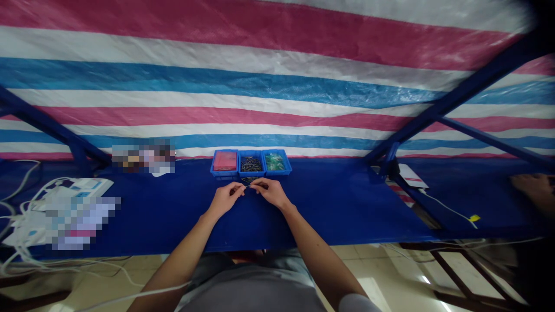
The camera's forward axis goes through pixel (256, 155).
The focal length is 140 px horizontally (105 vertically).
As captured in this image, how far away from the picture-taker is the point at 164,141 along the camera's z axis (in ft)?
1.60

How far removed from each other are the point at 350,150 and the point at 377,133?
0.13 metres

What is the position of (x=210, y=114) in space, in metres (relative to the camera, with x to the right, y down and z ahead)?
(-0.157, -0.185, 0.458)

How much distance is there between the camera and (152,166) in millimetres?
471

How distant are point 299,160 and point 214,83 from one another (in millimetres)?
497

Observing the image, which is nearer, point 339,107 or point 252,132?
point 339,107

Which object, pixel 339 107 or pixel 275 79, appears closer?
pixel 275 79

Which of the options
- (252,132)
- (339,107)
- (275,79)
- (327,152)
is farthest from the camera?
(327,152)

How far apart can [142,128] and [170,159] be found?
161 mm

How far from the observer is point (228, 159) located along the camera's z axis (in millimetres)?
526

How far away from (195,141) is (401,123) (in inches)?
29.26

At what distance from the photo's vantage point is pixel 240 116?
467 millimetres

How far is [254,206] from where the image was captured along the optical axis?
0.42 m

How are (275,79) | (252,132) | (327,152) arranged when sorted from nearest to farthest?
1. (275,79)
2. (252,132)
3. (327,152)

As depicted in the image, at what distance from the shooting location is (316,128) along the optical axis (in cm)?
52.1

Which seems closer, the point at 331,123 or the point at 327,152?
the point at 331,123

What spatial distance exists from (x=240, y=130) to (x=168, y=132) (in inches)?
9.93

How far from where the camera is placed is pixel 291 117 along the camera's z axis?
0.46 metres

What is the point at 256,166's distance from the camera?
0.54 m

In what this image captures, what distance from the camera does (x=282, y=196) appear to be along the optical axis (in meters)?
0.40

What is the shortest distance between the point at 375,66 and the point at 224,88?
0.37 meters

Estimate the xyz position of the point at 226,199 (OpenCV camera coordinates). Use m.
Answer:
(-0.087, 0.166, 0.390)

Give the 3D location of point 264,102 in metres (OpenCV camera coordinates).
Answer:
(0.022, -0.212, 0.411)
